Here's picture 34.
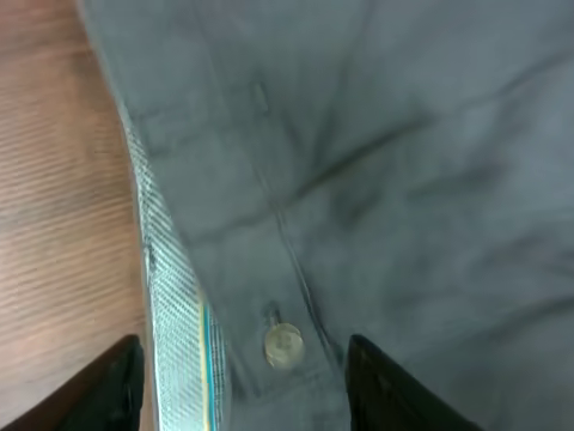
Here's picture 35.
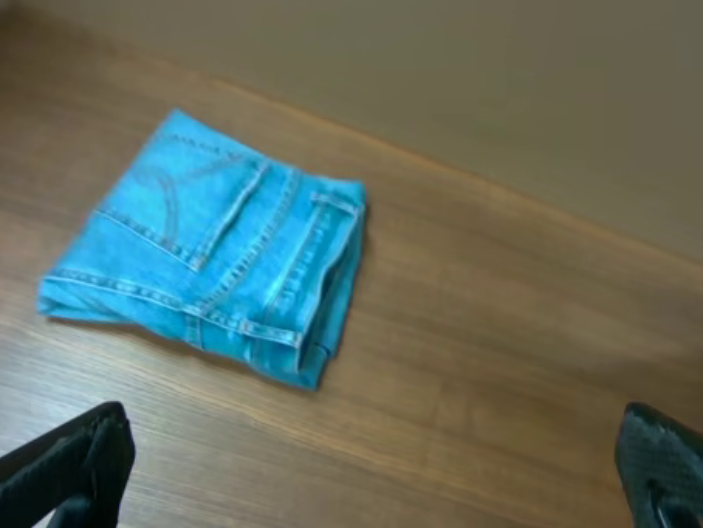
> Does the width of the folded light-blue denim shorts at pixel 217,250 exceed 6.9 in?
yes
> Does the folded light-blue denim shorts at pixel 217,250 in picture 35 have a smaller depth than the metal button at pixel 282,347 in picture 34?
no
